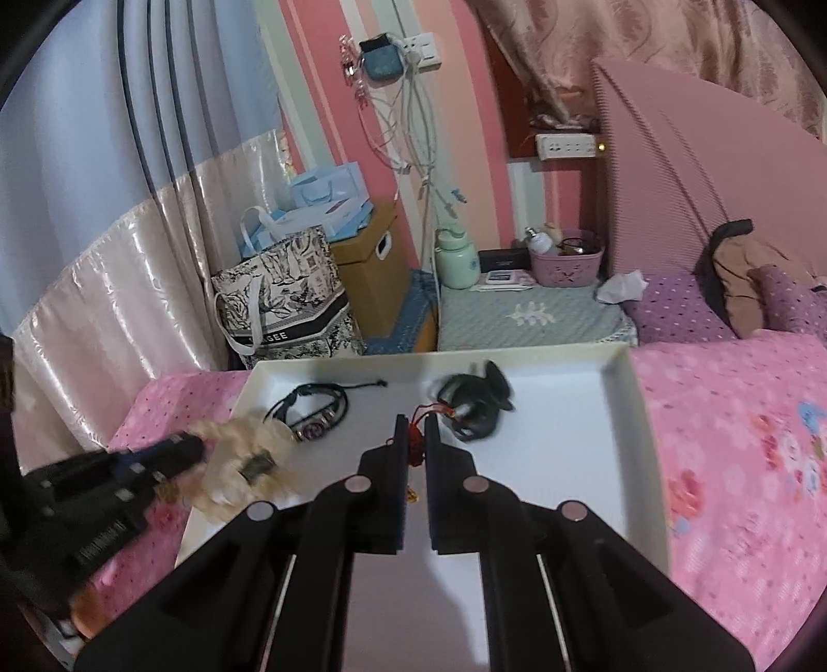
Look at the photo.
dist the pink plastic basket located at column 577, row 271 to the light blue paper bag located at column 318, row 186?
68.0 cm.
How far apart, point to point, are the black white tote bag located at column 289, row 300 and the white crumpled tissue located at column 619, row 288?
70.1 cm.
